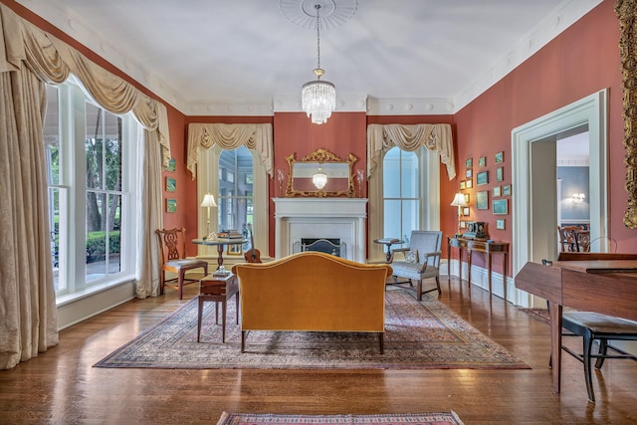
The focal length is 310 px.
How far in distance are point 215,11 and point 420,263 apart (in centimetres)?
434

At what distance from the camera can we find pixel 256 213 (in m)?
6.29

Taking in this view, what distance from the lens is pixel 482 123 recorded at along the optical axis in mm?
5141

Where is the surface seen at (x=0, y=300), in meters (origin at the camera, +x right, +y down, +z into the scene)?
(-2.51, 0.69, 2.48)

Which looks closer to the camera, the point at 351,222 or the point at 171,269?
the point at 171,269

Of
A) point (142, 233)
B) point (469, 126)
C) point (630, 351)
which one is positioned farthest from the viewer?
point (469, 126)

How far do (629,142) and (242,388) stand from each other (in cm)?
355

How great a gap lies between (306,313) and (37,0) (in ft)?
12.7

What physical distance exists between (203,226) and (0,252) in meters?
3.78

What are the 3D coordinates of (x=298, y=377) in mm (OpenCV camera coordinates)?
(-153, 1239, 2361)

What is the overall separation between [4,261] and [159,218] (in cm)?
245

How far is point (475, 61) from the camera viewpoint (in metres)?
4.57

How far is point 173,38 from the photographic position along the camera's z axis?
154 inches

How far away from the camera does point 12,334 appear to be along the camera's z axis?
249 centimetres

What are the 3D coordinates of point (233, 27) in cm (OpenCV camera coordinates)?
(-99, -216, 367)

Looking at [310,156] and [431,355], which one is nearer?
[431,355]

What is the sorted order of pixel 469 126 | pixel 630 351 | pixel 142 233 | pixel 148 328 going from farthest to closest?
pixel 469 126 → pixel 142 233 → pixel 148 328 → pixel 630 351

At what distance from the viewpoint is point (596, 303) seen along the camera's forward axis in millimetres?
1701

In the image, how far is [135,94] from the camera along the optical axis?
428 centimetres

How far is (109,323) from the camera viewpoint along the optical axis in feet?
11.5

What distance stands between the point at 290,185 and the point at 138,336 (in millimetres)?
3585

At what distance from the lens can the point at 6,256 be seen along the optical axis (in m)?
2.51

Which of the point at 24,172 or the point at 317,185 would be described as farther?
the point at 317,185
